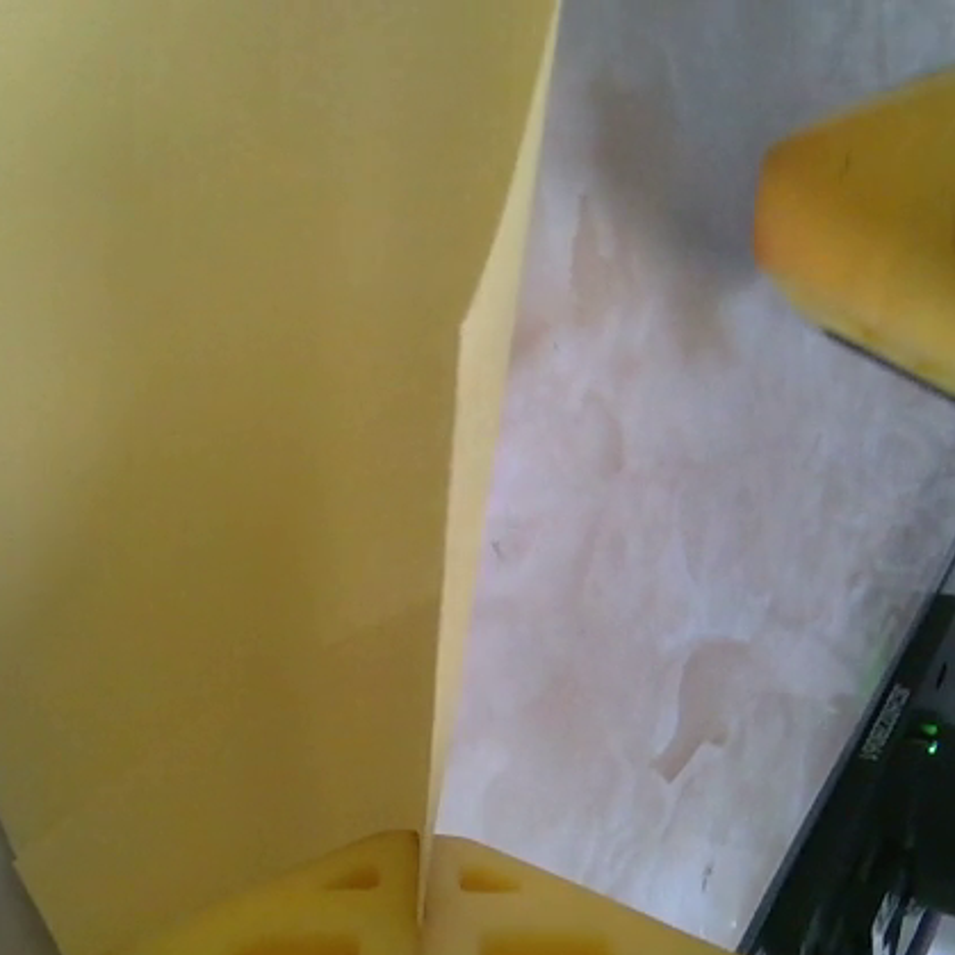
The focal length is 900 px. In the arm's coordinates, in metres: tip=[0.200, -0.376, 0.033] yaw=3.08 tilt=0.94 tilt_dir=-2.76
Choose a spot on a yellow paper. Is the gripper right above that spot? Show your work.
Yellow paper: at (119, 274)
Spot straight below the gripper: (322, 845)
Gap right in the picture: about -0.024 m
Gap up in the picture: about 0.060 m
Picture right, in the arm's axes = (cos(yaw), sin(yaw)) = (cos(3.08), sin(3.08)) = (-0.998, 0.062)
Picture up, in the arm's axes = (-sin(yaw), cos(yaw)) = (-0.062, -0.998)
Move = gap right * picture right + gap up * picture up = -0.024 * (-0.998, 0.062) + 0.060 * (-0.062, -0.998) = (0.020, -0.061) m
Goal = tip + move = (0.200, -0.376) + (0.020, -0.061) = (0.220, -0.437) m
Length of the move = sqrt(0.020^2 + (-0.061)^2) = 0.064 m
Lined up (within 0.02 m)? 0.064 >= 0.02, so no
